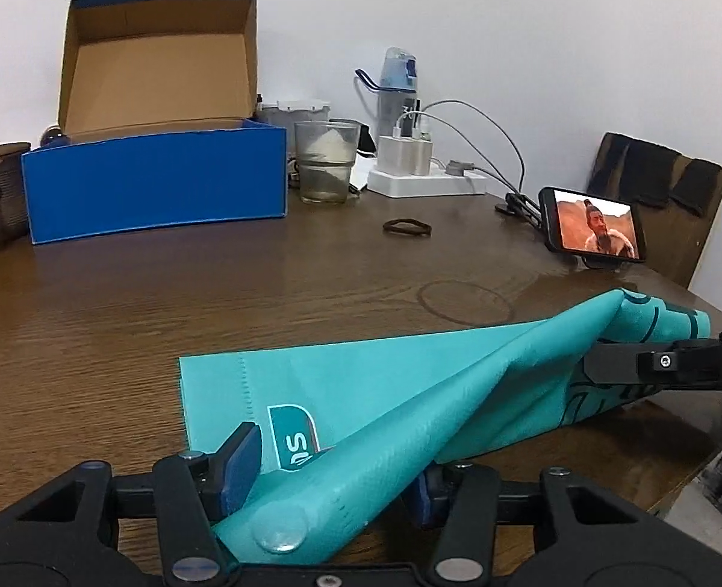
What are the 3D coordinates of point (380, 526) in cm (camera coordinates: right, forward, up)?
(0.8, 14.9, -8.5)

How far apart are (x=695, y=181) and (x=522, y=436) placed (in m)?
0.963

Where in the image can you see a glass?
(326, 160)

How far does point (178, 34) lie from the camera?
0.613m

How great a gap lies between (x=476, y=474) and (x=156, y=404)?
162mm

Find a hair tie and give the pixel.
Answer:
(407, 226)

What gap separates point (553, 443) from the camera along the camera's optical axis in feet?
0.651

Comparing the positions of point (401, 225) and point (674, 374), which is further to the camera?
point (401, 225)

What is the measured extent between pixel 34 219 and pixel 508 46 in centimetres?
92.9

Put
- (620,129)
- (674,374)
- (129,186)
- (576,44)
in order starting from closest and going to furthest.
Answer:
(674,374), (129,186), (576,44), (620,129)

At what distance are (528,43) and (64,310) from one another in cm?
100.6

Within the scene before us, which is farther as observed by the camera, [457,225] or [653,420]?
[457,225]

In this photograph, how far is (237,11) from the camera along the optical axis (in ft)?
1.992

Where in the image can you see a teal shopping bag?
[353,380]

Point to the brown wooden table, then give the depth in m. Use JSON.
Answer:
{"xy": [76, 344], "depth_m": 0.235}

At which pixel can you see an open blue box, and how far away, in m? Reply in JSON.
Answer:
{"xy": [154, 181], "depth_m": 0.420}

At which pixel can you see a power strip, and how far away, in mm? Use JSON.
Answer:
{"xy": [426, 183], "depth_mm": 660}

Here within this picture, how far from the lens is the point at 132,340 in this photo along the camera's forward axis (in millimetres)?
245

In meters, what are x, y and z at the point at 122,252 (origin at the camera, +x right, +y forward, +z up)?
(-0.219, 0.375, 0.041)

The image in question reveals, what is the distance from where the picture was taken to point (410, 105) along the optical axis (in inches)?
31.72

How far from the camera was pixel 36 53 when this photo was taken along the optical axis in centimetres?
53.2

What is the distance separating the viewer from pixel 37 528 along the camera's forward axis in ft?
0.177

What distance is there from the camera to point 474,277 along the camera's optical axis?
0.385 metres
